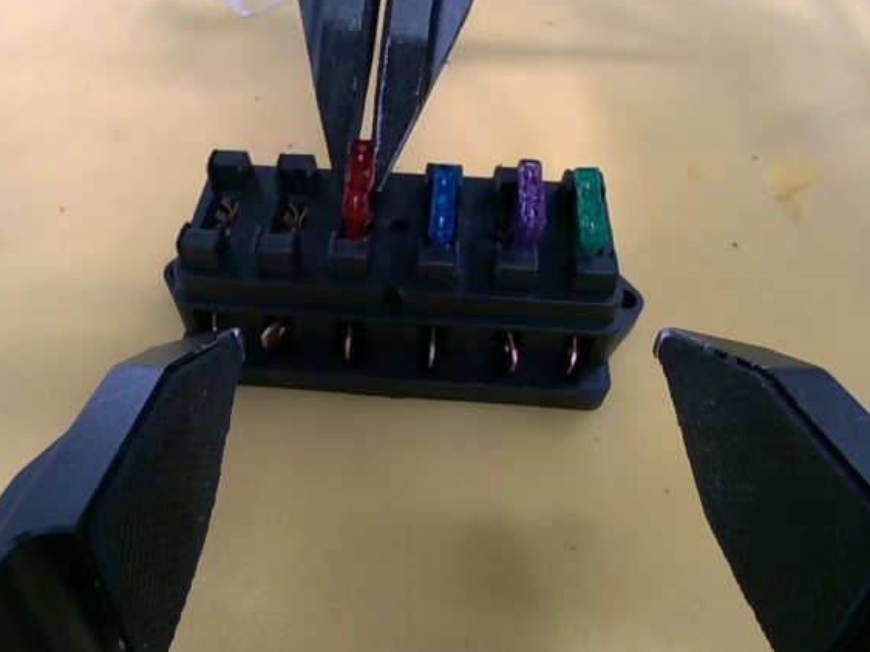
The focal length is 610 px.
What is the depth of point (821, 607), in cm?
6.4
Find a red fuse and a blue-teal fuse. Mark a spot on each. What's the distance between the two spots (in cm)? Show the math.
Red fuse: at (357, 183), depth ≈ 12.4 cm
Blue-teal fuse: at (447, 175), depth ≈ 13.1 cm
Difference in the image plane ≈ 1.9 cm
Depth difference = 13.1 − 12.4 = 0.7 cm
Straight-line distance = √(difference in the image plane² + depth difference²) = √(1.9² + 0.7²) = 2.0 cm
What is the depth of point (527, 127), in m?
0.196
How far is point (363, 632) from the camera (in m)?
0.110
